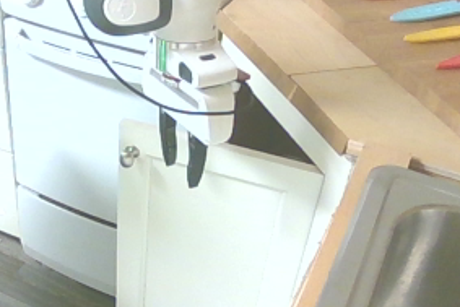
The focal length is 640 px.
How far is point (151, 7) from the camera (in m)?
0.78
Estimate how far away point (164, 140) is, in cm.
97.4
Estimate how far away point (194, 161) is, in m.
0.91
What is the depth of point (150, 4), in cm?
77.8
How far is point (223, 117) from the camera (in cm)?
82.8
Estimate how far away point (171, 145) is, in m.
0.98
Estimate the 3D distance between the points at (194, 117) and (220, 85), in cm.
5.9
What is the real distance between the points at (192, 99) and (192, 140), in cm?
6.3
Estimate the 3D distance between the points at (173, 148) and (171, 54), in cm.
19.1
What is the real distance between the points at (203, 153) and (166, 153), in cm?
8.9
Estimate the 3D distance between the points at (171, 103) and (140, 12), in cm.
16.4
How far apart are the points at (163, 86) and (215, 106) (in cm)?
12.7
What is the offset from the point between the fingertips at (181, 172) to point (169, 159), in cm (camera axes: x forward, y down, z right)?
1.9, -2.0, -1.6
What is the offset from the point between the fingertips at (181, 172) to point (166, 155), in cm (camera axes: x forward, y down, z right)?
1.2, -2.8, -2.2
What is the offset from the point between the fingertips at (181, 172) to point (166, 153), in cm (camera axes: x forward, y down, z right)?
1.0, -3.0, -2.2
